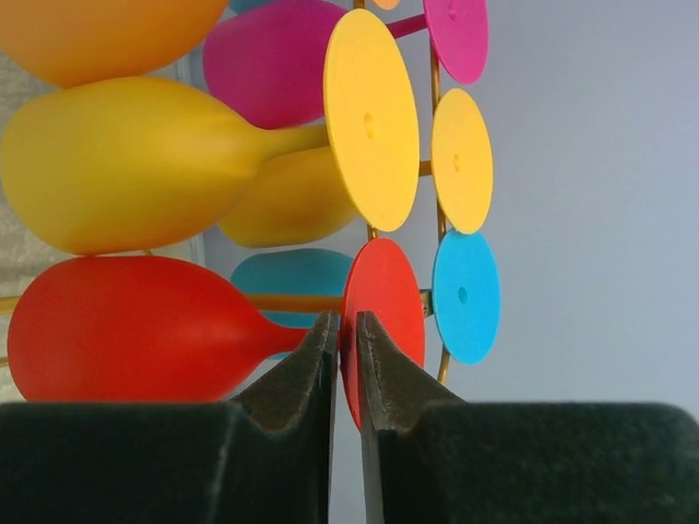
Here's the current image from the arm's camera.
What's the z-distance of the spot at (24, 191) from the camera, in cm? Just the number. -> 20
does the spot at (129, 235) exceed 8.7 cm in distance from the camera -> Yes.
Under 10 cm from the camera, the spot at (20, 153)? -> No.
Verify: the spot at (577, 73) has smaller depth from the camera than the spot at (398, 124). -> No.
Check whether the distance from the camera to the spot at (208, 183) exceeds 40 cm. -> No.
